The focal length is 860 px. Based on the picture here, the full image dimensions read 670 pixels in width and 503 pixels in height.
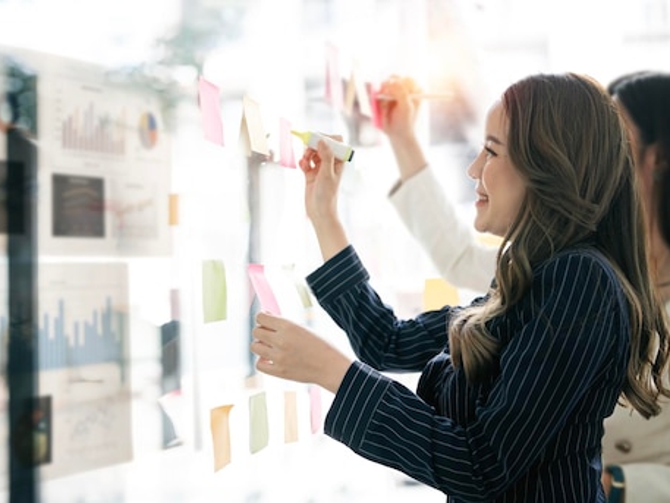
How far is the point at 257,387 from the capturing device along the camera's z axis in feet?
3.49

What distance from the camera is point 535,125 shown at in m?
0.91

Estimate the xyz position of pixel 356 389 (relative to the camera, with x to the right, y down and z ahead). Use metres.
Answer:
(0.02, 0.14, 0.86)

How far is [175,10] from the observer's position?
3.08 ft

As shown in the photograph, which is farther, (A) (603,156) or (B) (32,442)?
(A) (603,156)

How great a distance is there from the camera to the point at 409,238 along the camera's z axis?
5.22 feet

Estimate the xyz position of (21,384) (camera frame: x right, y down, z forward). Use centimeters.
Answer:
(-27, 12, 74)

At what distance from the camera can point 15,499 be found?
28.8 inches

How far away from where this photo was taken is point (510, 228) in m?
0.93

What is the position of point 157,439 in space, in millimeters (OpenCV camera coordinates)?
(-186, 197, 901)

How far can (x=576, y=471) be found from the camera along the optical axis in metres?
0.89

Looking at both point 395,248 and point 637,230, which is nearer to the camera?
point 637,230

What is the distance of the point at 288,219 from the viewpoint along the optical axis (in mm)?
1133

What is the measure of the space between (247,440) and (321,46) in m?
0.58

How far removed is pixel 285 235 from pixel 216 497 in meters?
0.34

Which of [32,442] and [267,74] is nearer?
[32,442]

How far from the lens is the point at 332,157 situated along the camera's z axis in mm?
1076

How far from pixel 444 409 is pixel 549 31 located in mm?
1218

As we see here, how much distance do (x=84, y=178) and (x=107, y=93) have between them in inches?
3.5

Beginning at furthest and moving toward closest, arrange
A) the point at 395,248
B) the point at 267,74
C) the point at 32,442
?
the point at 395,248, the point at 267,74, the point at 32,442

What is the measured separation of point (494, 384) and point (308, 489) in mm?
448

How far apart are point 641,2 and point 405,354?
120 cm

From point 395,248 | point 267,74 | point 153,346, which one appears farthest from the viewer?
point 395,248
